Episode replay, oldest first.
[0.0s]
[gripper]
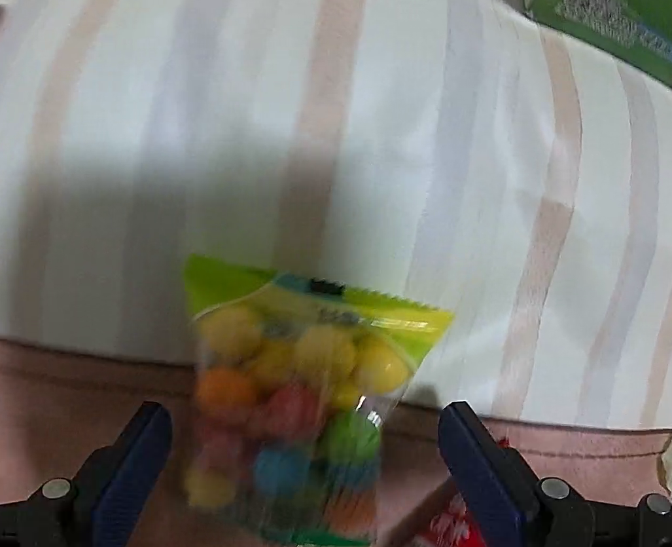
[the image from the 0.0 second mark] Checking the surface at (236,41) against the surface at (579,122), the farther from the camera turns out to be the surface at (579,122).
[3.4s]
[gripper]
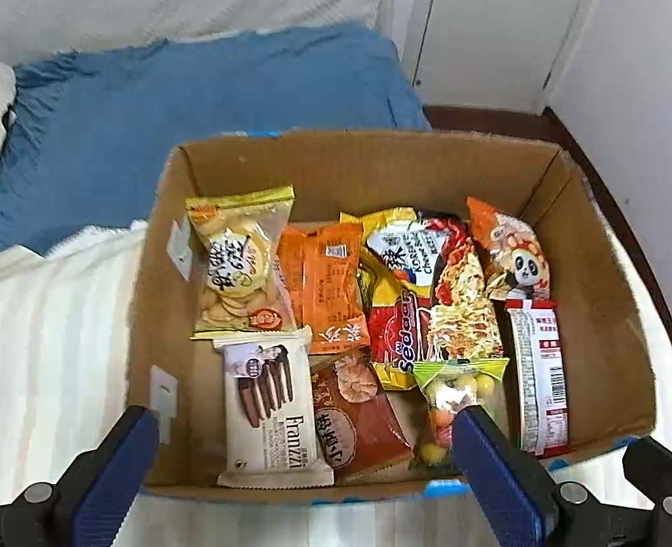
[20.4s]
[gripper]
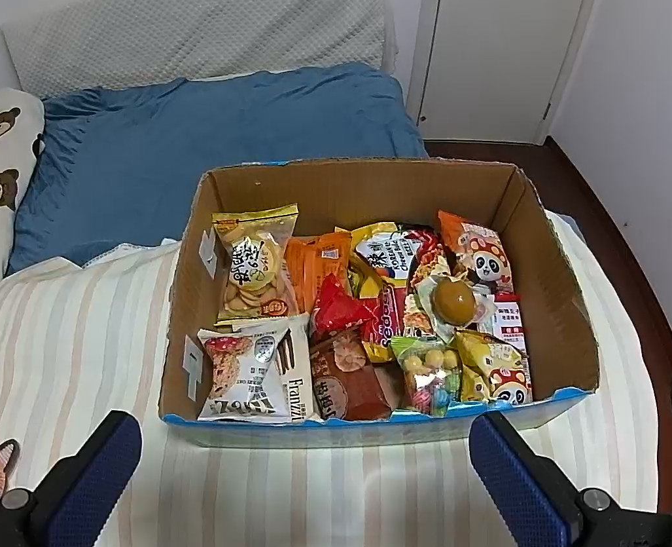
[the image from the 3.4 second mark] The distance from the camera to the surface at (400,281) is 314 mm.
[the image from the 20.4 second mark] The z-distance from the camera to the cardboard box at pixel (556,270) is 325 mm.
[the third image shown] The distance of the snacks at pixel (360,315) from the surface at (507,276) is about 162 mm.
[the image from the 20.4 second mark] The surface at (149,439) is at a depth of 329 mm.
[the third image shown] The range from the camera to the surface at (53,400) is 335 mm.
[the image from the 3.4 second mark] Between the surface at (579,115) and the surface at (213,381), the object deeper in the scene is the surface at (579,115).
